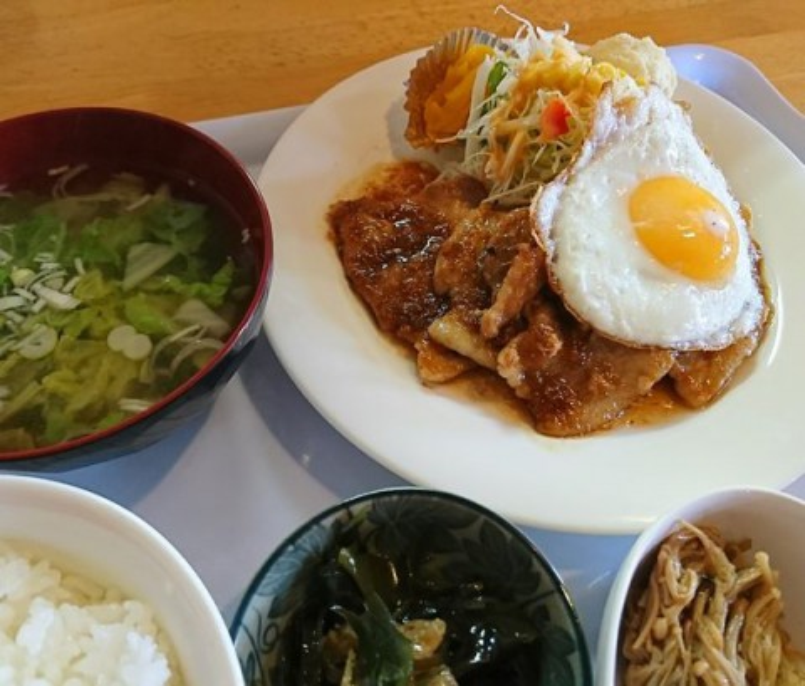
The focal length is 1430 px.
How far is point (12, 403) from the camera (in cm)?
51.0
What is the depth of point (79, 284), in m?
0.539
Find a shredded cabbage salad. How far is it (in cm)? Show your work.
Position in the image: (530, 113)
Edge pixels: (488, 198), (566, 31)
Span in the image = √((566 - 488)² + (198 - 31)²) = 184 px
True span ≈ 8.0 cm
Depth = focal length × true span / span in the image = 1430 × 8.0 / 184 = 62.2 cm
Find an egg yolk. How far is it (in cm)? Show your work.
Position in the image: (685, 228)
Edge pixels: (638, 187), (732, 270)
Span in the image = √((732 - 638)² + (270 - 187)²) = 125 px
True span ≈ 5.1 cm
Depth = focal length × true span / span in the image = 1430 × 5.1 / 125 = 58.3 cm
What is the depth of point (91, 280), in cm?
53.9
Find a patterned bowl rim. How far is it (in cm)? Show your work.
Position in the image: (421, 493)
Edge pixels: (284, 540), (559, 574)
Span in the image = √((559 - 284)² + (574 - 540)²) = 277 px
True span ≈ 8.7 cm
Depth = focal length × true span / span in the image = 1430 × 8.7 / 277 = 44.9 cm
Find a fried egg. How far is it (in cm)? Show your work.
Position in the image: (649, 232)
Edge pixels: (599, 101), (703, 349)
Span in the image = √((703 - 599)² + (349 - 101)²) = 269 px
True span ≈ 10.9 cm
Depth = focal length × true span / span in the image = 1430 × 10.9 / 269 = 57.9 cm
